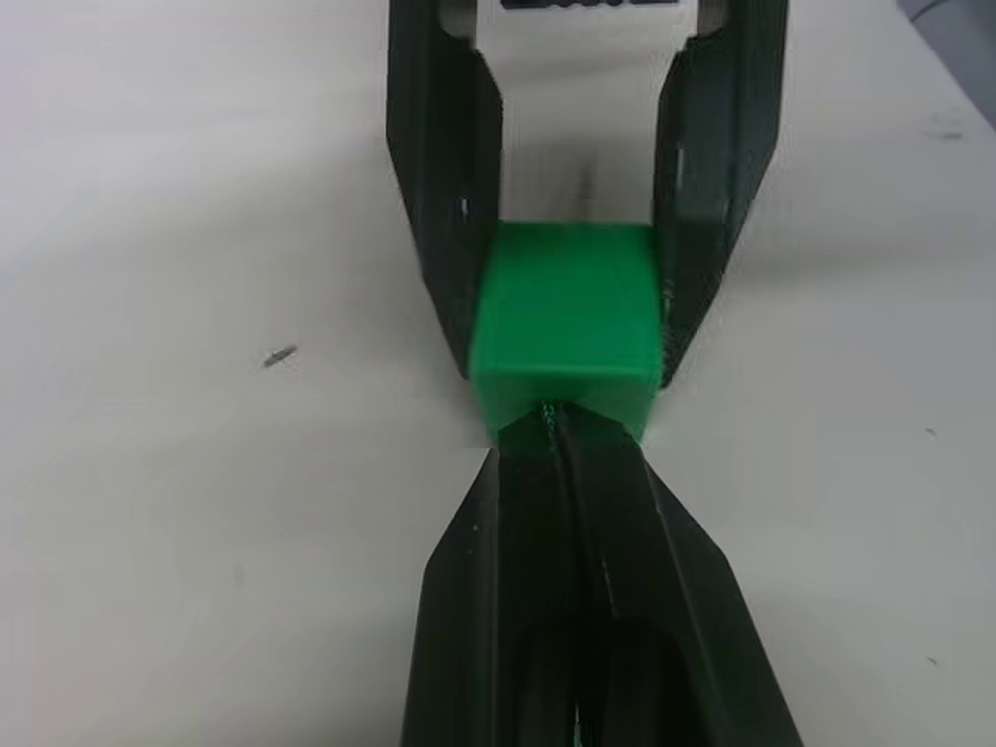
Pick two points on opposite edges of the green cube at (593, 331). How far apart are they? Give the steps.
True span ≈ 2.8 cm
Opposite edges: (473, 331), (662, 331)
Span in pixels = 662 - 473 = 189 px
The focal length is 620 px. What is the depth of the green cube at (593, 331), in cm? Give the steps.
Distance = focal length * true span / span in pixels = 620 * 2.8 / 189 = 9.2 cm
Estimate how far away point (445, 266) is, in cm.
9.7
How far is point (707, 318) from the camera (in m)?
0.12
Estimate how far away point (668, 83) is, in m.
0.09
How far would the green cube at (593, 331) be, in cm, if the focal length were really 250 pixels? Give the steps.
Distance = focal length * true span / span in pixels = 250 * 2.8 / 189 = 3.7 cm
